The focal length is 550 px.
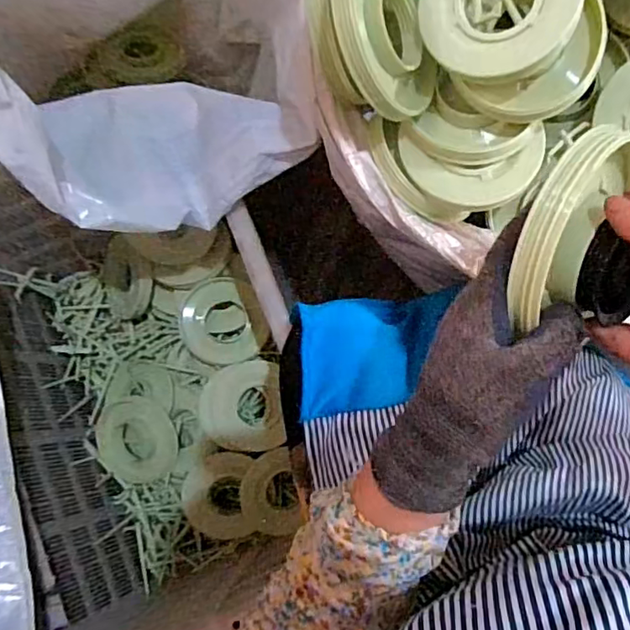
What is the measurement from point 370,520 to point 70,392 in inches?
29.80

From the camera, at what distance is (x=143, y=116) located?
0.751 meters

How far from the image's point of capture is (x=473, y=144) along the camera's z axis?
1.611 feet

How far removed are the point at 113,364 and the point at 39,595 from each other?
1.188 ft

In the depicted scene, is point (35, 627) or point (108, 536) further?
point (108, 536)

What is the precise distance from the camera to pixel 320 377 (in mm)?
495

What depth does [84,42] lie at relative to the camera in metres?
0.956

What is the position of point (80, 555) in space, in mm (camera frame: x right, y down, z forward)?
(-297, 326, 800)

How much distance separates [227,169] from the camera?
0.691 m

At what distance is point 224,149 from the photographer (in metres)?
0.696

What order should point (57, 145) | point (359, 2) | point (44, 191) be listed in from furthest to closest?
point (57, 145)
point (44, 191)
point (359, 2)

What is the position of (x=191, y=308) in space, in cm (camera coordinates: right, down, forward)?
(-16.6, -0.4, 87.7)

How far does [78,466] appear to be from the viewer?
2.905 feet

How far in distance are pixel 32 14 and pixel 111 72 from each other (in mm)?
131

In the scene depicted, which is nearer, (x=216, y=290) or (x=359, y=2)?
(x=359, y=2)

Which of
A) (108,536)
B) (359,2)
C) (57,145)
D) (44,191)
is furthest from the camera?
(108,536)

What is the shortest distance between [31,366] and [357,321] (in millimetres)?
603

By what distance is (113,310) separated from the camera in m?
0.995

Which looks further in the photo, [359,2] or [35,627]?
[35,627]

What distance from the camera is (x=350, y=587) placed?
0.986 feet

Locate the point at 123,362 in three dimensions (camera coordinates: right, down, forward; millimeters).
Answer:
(-287, 83, 972)

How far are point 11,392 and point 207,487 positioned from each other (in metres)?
0.294

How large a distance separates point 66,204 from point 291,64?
27.4 cm
